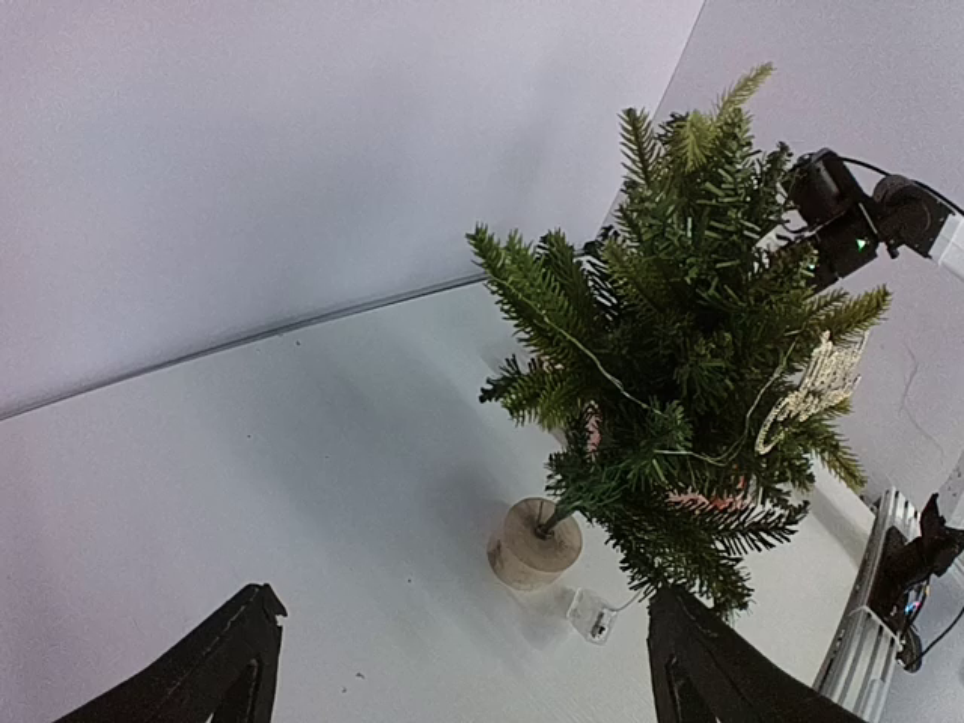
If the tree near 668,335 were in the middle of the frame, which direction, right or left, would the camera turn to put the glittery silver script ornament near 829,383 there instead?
Right.
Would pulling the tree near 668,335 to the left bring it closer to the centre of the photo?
Yes.
